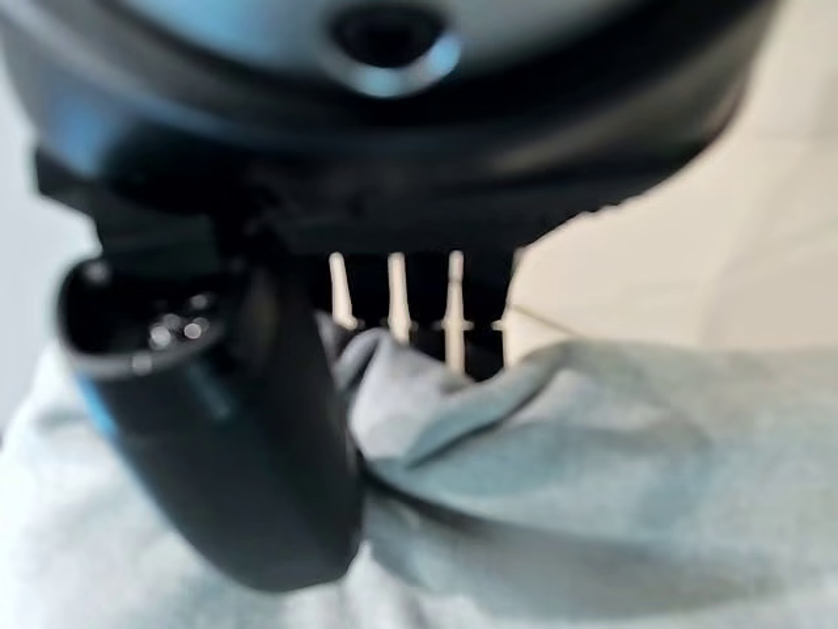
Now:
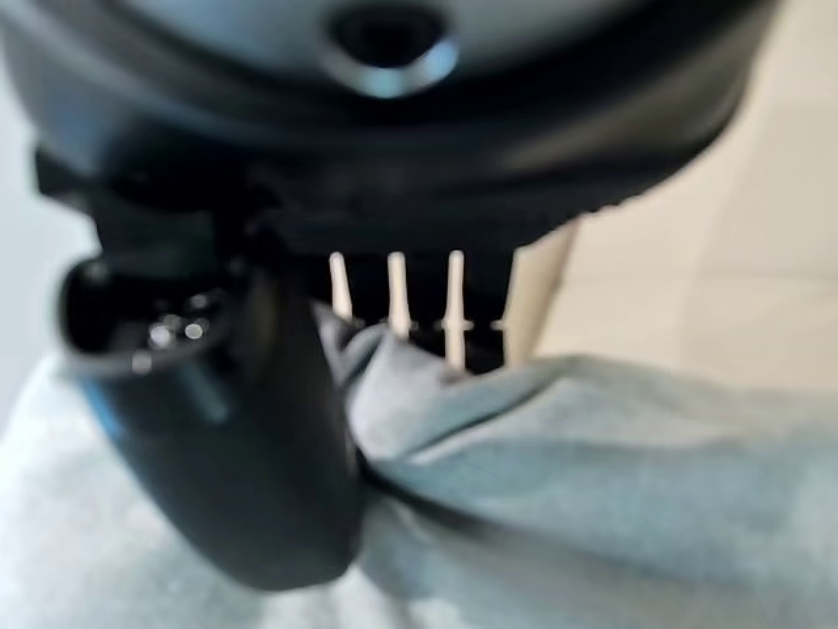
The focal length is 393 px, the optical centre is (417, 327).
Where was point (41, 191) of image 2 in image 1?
on the gripper
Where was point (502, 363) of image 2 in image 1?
on the gripper
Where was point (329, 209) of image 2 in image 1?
on the gripper
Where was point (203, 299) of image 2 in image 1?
on the gripper
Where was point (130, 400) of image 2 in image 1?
on the gripper
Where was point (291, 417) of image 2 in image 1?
on the gripper
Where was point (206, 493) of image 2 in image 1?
on the gripper
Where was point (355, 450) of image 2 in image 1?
on the gripper
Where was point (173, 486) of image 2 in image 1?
on the gripper
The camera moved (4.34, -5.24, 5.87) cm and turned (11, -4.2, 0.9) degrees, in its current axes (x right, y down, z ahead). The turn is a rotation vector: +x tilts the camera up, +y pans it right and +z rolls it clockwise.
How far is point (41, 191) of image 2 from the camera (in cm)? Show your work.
In image 1: it moves with the camera, so can't triangulate
Depth by eye ~ 6.2 cm
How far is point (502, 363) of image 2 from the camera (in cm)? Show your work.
In image 1: it moves with the camera, so can't triangulate
Depth by eye ~ 13.1 cm
